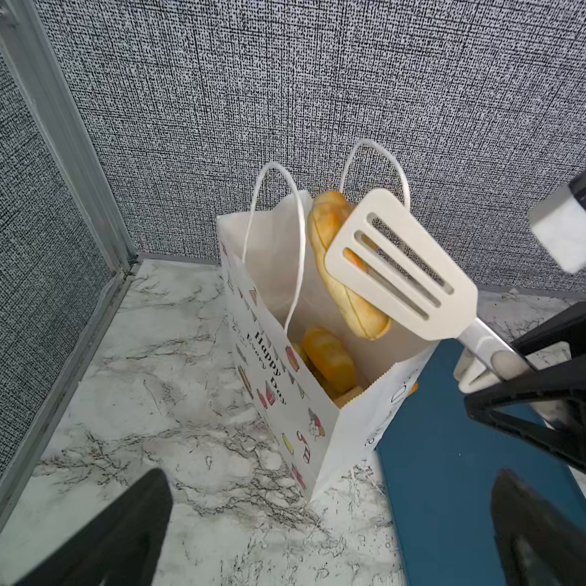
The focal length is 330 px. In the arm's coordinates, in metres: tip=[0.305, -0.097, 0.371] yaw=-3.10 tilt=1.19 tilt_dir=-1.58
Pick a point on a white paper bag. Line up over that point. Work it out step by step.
White paper bag: pixel (324, 436)
Spot straight below the gripper: (285, 579)
Gap right in the image ≈ 0.019 m
Gap up in the image ≈ 0.069 m
Image right, in the arm's axes = (cos(yaw), sin(yaw)) = (cos(-3.10), sin(-3.10)) = (-0.999, -0.042)
Image up, in the arm's axes = (-sin(yaw), cos(yaw)) = (0.042, -0.999)
Move = gap right × image right + gap up × image up = 0.019 × (-0.999, -0.042) + 0.069 × (0.042, -0.999) = (-0.016, -0.070) m
New position = tip + move = (0.305, -0.097) + (-0.016, -0.070) = (0.289, -0.167) m
Distance to move = √((-0.016)² + (-0.070)²) = 0.072 m
Lined up before the move (within 0.02 m)? 0.072 ≥ 0.02, so no
